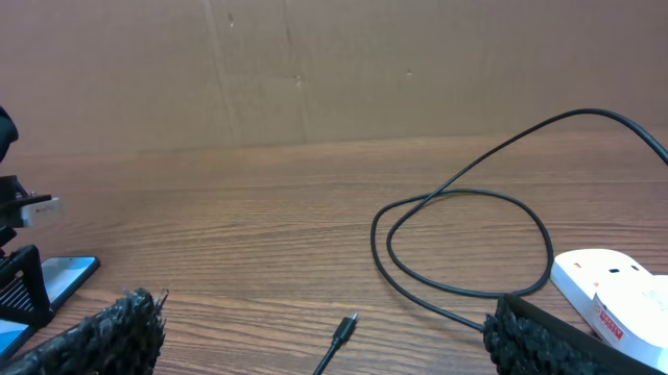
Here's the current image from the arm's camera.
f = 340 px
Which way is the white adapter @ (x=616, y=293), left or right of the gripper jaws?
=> To bring the tool in line with the white adapter @ (x=616, y=293), nudge it right.
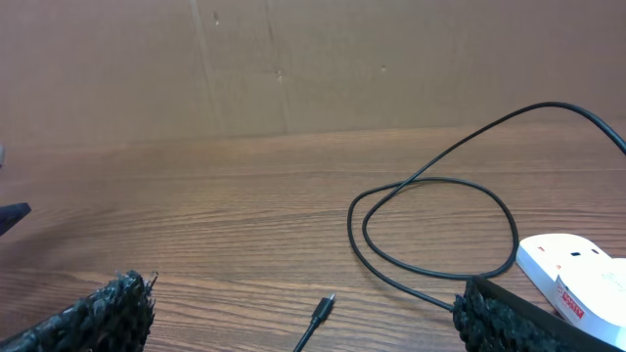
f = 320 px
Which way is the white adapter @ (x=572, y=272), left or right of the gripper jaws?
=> To bring the tool in line with the white adapter @ (x=572, y=272), nudge it right.
